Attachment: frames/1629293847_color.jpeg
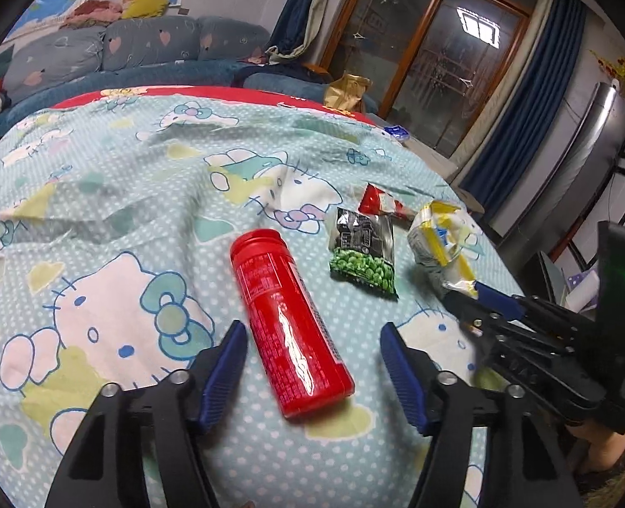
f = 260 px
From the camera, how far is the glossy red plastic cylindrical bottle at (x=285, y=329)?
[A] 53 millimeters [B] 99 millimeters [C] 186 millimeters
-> [B] 99 millimeters
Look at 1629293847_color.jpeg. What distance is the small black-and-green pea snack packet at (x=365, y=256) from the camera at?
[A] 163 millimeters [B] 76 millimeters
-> [A] 163 millimeters
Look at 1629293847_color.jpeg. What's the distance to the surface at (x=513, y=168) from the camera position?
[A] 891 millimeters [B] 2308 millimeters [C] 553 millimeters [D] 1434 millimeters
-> [D] 1434 millimeters
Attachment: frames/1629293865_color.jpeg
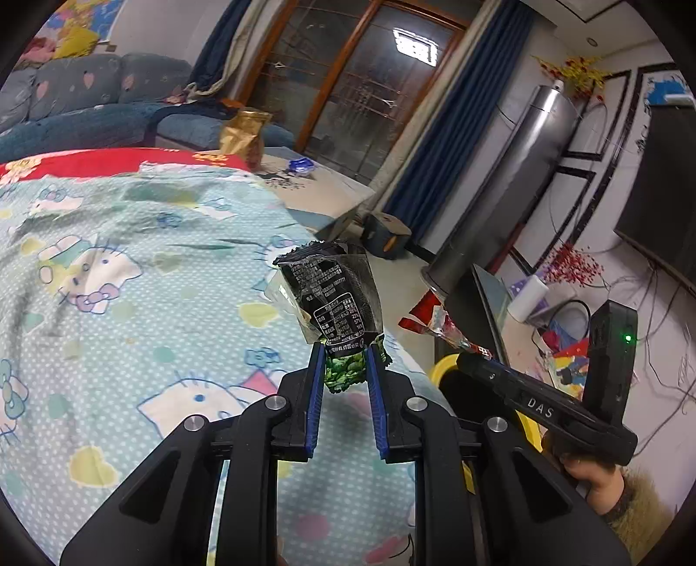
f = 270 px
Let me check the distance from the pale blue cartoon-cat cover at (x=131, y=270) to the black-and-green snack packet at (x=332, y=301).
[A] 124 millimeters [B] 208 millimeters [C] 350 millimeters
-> [B] 208 millimeters
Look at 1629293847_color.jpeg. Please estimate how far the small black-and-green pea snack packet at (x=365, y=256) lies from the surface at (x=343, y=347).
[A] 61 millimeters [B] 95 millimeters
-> [A] 61 millimeters
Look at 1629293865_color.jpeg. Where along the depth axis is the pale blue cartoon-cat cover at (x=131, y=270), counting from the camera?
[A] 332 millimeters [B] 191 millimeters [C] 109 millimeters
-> [B] 191 millimeters
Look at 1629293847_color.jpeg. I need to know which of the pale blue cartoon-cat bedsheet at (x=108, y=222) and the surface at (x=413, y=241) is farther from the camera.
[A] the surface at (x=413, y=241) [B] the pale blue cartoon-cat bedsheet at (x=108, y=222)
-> [A] the surface at (x=413, y=241)
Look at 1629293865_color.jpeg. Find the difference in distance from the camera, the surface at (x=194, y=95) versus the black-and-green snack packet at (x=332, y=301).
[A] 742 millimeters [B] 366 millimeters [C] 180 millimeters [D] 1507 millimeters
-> [D] 1507 millimeters
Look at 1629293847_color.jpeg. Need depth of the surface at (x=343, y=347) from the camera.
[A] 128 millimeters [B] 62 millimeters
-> [A] 128 millimeters
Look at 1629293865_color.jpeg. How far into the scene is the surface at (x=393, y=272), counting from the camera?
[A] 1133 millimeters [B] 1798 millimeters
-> [B] 1798 millimeters
